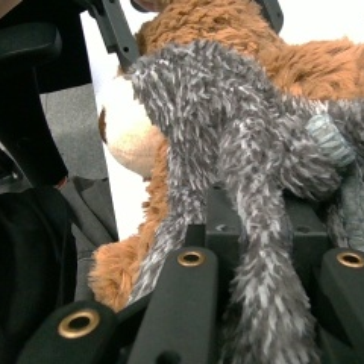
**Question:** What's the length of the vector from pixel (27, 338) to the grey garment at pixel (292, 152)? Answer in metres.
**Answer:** 0.281 m

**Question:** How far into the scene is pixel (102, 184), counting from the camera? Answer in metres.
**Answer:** 0.466 m

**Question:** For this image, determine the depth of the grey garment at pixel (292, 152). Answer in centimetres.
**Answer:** 9.1 cm

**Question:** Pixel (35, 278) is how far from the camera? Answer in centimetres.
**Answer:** 31.2 cm

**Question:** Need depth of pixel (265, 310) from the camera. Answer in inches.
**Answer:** 2.6 in

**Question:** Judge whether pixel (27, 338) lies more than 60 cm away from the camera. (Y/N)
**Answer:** N

